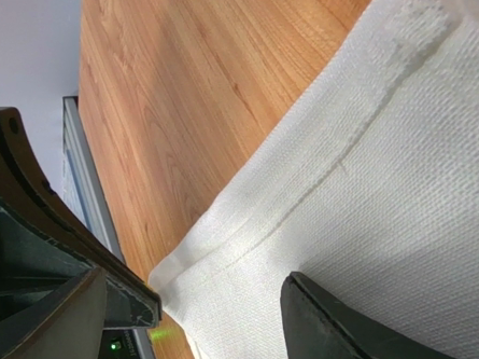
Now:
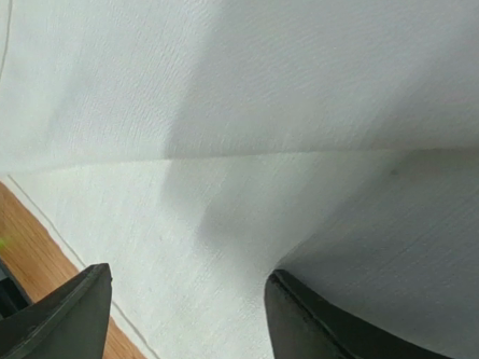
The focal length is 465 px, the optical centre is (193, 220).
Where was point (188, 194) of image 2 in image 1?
out of view
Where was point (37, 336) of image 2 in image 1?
on the gripper
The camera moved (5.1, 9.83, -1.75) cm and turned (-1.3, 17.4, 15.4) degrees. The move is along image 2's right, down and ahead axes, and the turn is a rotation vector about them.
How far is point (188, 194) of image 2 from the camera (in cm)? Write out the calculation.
In image 1: out of view, so can't triangulate
Estimated depth ≈ 15.8 cm
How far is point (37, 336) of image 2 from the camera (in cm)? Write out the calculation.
In image 1: it moves with the camera, so can't triangulate
Estimated depth ≈ 8.9 cm
